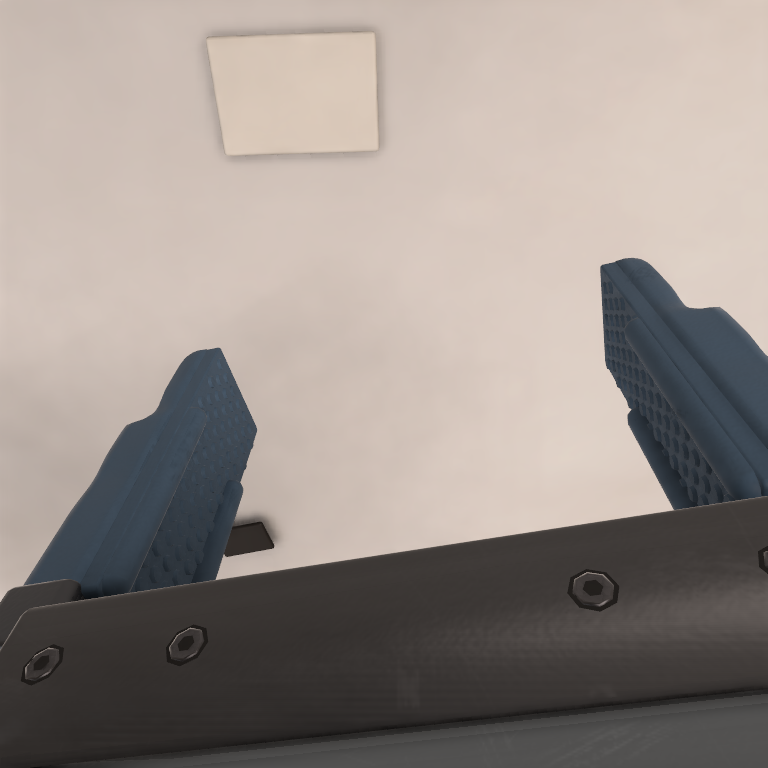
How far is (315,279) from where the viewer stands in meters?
0.259

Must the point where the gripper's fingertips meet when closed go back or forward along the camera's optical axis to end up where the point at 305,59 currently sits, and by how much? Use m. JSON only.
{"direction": "forward", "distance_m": 0.057}

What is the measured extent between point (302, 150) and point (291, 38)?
0.122 feet

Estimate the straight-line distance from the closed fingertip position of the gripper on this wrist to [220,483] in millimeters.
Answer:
57

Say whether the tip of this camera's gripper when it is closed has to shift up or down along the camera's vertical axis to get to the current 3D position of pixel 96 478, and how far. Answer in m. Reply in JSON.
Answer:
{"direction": "down", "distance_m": 0.026}

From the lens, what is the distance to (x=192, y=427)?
125 millimetres

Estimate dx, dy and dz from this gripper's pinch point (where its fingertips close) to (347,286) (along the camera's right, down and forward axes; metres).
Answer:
(-0.024, -0.035, 0.108)

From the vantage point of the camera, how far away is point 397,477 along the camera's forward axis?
0.322 m

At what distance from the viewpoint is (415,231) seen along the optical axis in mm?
248

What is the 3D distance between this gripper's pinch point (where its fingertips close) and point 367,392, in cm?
14.0

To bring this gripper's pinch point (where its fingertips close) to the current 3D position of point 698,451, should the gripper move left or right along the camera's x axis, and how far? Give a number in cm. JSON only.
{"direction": "right", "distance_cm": 4.4}

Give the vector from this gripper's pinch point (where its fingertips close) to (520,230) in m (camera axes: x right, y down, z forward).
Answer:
(0.049, -0.056, 0.094)

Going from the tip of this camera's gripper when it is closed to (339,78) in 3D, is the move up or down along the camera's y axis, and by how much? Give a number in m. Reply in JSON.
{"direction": "up", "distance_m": 0.102}

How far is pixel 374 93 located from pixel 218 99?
2.26 inches

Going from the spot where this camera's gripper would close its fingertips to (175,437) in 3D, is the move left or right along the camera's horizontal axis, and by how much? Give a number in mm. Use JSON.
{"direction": "left", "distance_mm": 50}

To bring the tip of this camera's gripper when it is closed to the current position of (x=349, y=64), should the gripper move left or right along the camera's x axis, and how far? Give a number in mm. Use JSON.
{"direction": "left", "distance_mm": 20}

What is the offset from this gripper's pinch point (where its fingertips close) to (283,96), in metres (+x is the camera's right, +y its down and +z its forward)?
(-0.044, -0.098, 0.064)

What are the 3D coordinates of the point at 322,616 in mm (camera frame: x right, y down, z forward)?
(-7, 25, 63)

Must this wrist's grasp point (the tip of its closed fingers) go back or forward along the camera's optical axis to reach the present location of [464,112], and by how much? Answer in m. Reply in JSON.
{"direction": "forward", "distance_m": 0.069}
